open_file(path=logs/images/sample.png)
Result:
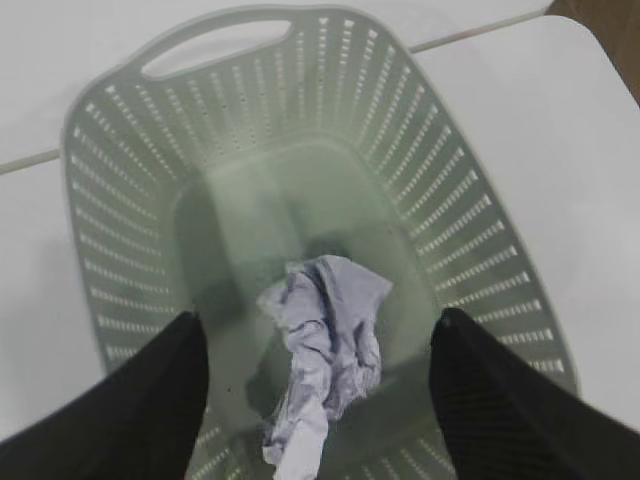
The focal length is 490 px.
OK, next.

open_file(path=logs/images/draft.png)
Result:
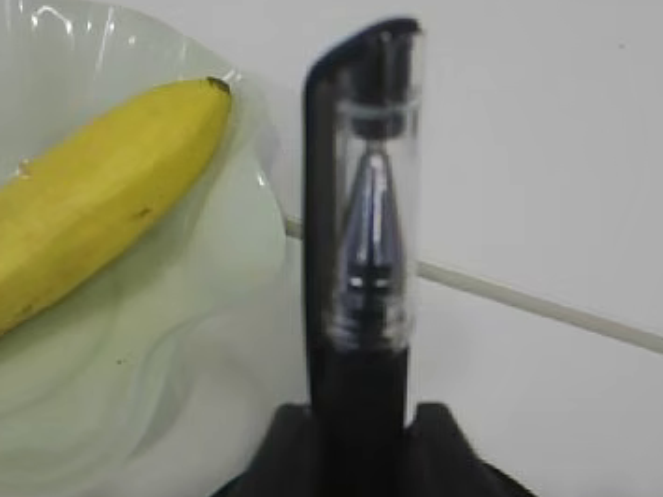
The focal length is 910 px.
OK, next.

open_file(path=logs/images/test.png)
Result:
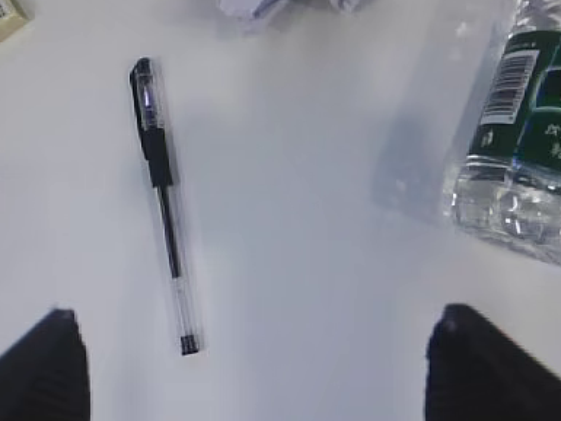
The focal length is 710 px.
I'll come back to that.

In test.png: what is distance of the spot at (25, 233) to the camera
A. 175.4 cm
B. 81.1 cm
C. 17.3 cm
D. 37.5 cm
D

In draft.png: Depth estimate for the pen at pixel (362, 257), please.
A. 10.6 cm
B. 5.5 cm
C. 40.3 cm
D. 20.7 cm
A

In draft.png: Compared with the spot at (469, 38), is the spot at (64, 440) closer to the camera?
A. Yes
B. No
A

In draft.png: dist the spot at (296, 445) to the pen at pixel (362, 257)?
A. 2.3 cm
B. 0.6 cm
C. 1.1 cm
A

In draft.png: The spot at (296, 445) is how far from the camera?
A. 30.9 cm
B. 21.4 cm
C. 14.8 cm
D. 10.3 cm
D

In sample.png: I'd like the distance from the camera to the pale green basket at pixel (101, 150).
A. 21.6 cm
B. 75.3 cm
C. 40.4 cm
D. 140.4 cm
A

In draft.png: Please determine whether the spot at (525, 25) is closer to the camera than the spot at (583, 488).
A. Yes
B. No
B

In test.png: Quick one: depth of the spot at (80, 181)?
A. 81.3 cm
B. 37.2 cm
B

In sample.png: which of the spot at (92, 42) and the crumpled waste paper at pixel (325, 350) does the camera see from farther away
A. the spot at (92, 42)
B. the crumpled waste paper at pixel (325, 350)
A

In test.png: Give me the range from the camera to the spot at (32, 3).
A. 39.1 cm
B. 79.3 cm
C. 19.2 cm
A

